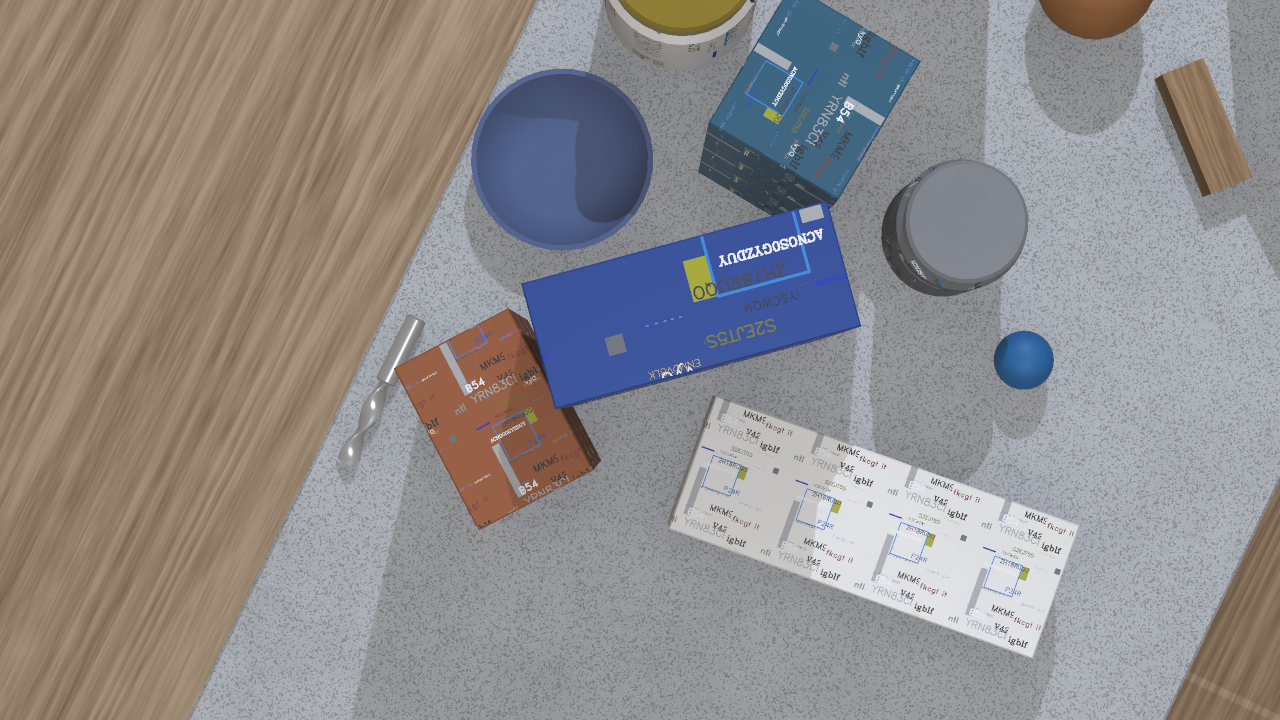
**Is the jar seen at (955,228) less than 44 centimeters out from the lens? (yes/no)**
no

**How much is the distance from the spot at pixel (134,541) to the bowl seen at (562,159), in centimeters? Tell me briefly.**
About 88.6 centimeters.

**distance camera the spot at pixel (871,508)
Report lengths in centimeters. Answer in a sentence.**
It's 110.3 centimeters away.

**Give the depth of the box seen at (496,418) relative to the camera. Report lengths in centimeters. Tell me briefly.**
About 101.1 centimeters.

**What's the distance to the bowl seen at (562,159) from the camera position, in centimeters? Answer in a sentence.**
The depth is 117.1 centimeters.

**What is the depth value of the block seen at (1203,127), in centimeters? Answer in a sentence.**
It's about 115.5 centimeters away.

